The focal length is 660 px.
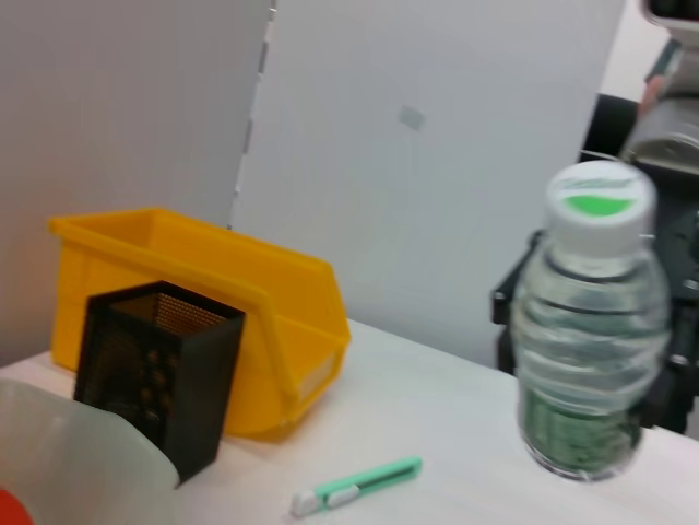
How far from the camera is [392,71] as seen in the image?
2.623ft

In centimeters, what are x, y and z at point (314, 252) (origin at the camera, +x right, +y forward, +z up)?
(-3.6, 86.6, 1.7)

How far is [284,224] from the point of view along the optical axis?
2.837ft

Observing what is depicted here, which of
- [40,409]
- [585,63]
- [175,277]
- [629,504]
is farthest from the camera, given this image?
[585,63]

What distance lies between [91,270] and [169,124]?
0.237m

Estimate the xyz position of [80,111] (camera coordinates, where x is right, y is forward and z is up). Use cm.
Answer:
(-22.0, 56.5, 13.0)

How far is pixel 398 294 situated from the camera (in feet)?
2.816

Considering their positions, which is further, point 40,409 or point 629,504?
point 629,504

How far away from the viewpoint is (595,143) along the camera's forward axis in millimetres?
2197

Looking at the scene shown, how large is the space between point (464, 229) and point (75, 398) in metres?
0.535

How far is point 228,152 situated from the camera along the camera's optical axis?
0.817 meters

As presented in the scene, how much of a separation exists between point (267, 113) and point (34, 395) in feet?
1.744

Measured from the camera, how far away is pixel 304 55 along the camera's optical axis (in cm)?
81.4

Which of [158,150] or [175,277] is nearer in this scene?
[175,277]

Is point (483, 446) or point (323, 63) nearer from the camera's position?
point (483, 446)

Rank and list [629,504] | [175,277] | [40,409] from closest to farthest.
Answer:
[40,409], [175,277], [629,504]

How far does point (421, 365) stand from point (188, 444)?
1.225 feet

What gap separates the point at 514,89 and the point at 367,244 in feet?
0.839

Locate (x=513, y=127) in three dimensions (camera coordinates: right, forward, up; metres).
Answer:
(0.203, 0.789, 0.162)

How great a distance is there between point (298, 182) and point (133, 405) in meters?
0.498

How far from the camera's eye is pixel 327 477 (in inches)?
18.81

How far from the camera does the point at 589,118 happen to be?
776mm

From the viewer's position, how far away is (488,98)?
0.787m
